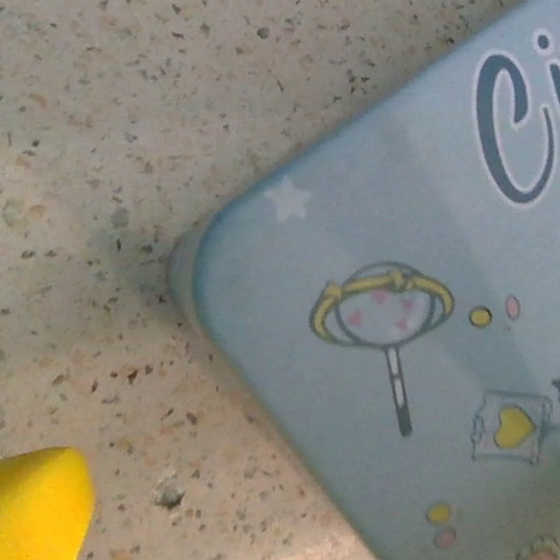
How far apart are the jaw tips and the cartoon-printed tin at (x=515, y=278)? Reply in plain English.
From the fingertips, the distance to the cartoon-printed tin comes to 4.4 centimetres.
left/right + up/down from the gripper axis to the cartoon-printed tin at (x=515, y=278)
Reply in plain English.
The alignment correction needed for the cartoon-printed tin at (x=515, y=278) in the tool frame is 2.8 centimetres right and 3.2 centimetres up.
